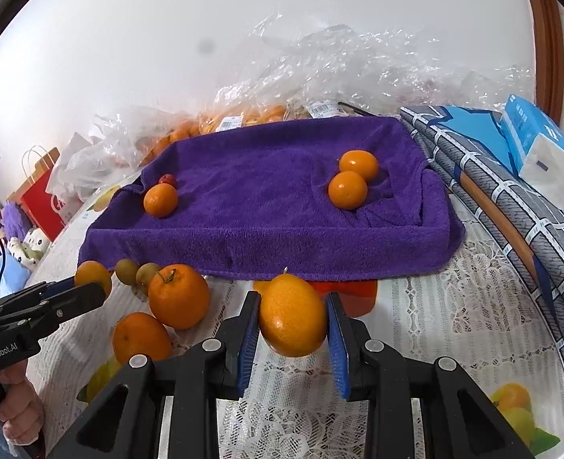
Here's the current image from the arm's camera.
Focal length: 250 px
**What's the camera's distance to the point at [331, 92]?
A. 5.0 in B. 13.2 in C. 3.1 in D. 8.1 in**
B

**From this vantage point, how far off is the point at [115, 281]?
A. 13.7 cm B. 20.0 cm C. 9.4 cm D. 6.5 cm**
B

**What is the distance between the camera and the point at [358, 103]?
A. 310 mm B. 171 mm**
A

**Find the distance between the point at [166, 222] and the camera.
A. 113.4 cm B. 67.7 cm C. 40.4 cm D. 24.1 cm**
D

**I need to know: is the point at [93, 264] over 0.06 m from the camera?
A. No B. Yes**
B

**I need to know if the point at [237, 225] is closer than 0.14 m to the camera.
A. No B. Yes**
A

